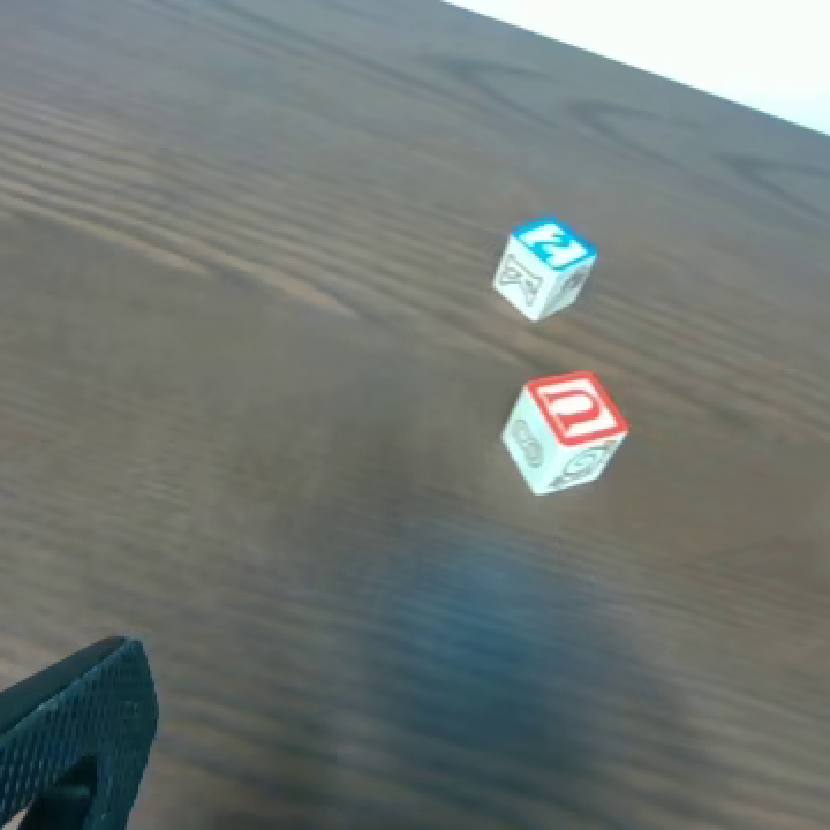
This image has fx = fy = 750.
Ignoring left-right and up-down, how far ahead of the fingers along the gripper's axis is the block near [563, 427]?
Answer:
approx. 16.0 centimeters
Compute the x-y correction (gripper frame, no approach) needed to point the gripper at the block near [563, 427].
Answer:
right: 2.6 centimeters; down: 4.5 centimeters
